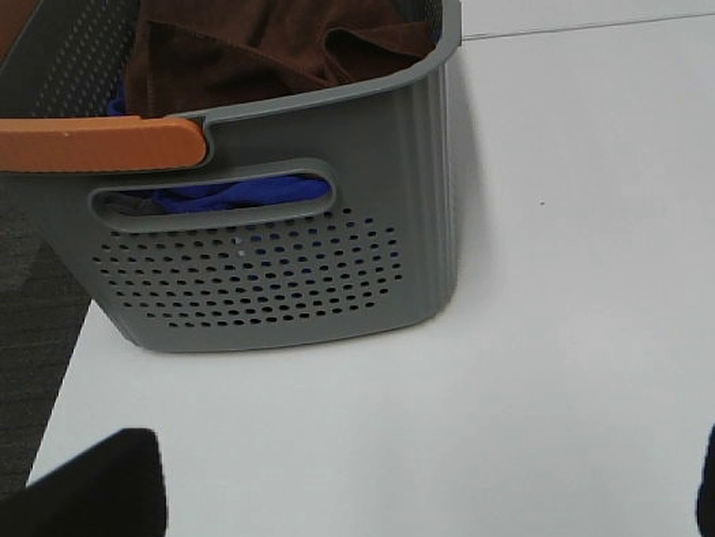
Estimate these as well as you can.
| the orange handle at pixel (101, 139) depth value | 0.295 meters |
| end effector aim correction toward the orange handle at pixel (101, 139) | 0.142 meters left and 0.032 meters up |
| remaining stroke from the fingertips to the grey perforated basket at pixel (271, 271) | 0.261 meters |
| the grey perforated basket at pixel (271, 271) left/right of gripper | left |
